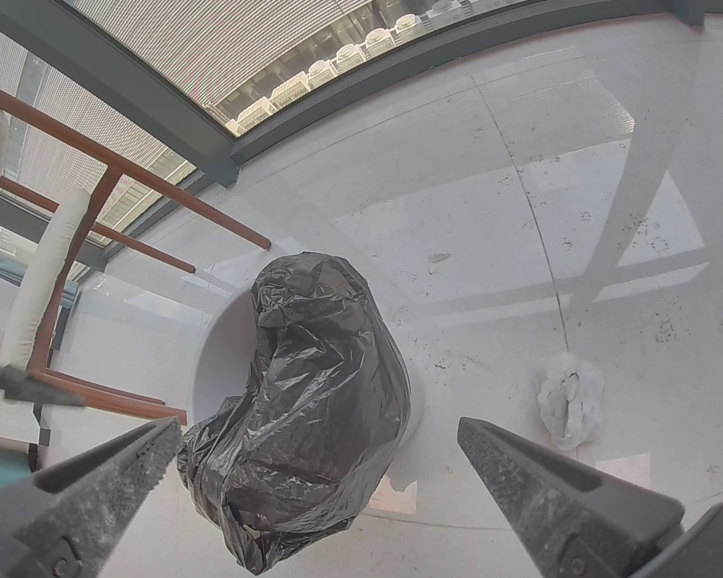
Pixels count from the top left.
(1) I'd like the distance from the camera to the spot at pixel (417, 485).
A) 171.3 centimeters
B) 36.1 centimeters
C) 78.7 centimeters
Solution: B
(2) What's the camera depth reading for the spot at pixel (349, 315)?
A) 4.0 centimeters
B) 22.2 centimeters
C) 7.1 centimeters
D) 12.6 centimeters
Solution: B
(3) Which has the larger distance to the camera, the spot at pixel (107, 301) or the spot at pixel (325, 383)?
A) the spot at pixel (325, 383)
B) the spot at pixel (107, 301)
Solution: B
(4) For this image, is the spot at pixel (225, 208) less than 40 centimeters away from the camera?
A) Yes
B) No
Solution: B
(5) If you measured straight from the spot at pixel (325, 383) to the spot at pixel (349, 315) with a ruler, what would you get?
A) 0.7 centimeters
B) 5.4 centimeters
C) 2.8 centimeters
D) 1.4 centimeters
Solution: B
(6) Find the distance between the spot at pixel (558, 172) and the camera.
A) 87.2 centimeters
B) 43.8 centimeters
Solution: B
